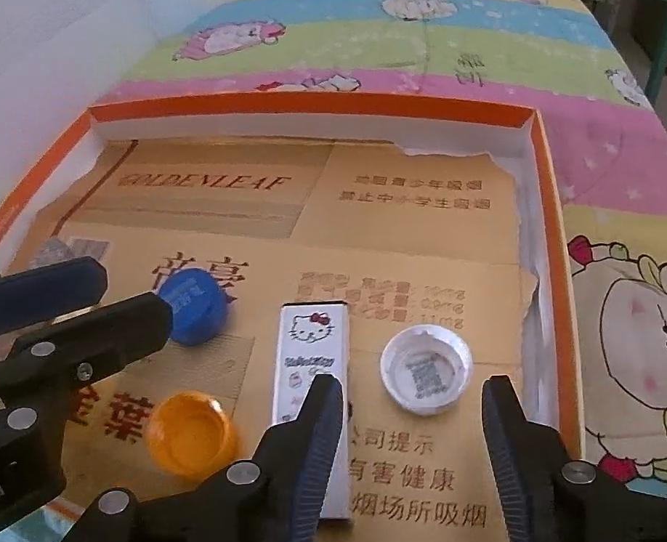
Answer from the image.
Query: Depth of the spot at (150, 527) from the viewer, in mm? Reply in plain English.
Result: The spot at (150, 527) appears at a camera distance of 69 mm.
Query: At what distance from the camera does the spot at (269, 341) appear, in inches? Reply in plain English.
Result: Relative to the camera, the spot at (269, 341) sits at a depth of 6.7 in.
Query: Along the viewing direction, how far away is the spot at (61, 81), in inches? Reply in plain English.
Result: The camera is separated from the spot at (61, 81) by 13.3 in.
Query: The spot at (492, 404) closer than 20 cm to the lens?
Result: yes
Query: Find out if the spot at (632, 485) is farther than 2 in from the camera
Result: yes
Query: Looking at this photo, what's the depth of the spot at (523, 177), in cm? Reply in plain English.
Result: Relative to the camera, the spot at (523, 177) sits at a depth of 20.8 cm.
